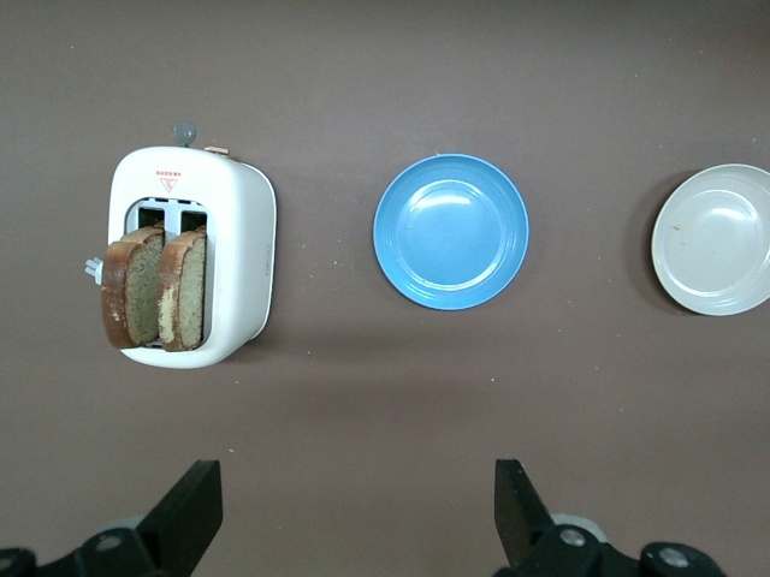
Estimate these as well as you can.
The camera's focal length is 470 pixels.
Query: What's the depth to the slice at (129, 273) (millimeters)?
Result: Roughly 395 mm.
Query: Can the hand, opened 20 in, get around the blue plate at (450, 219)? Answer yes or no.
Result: Yes.
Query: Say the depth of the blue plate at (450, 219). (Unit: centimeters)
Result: Roughly 60.8 cm.
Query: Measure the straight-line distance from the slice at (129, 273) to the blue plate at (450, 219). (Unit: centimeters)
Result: Roughly 37.8 cm.
